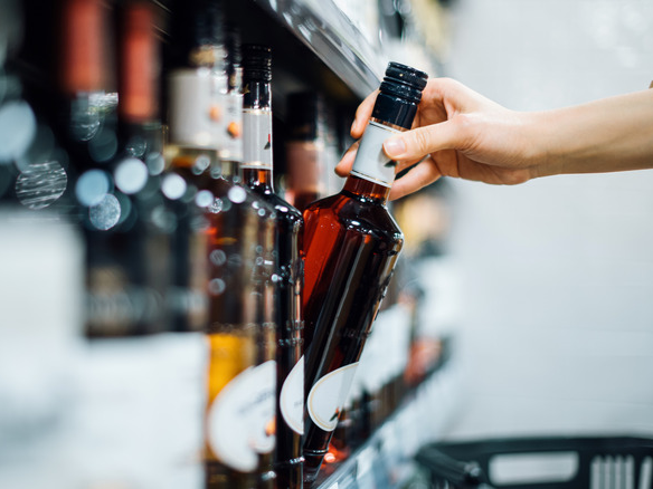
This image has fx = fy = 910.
(1) What's the difference between how far the clear glass bottle at pixel (x=350, y=264) is and how far the bottle label at pixel (x=244, y=418) is from the camera?
Solution: 9.6cm
(2) What's the difference between how far the black bottle cap at pixel (x=399, y=95) is and how far the spot at pixel (x=15, y=246) is from the camera?
Solution: 23.6cm
(3) What's the difference between how far the spot at pixel (x=7, y=85) is and how far the spot at pixel (x=72, y=399) is from the camera?
Solution: 21.9cm
(4) Let me know the depth of the spot at pixel (x=282, y=303).
Solution: 57.8cm
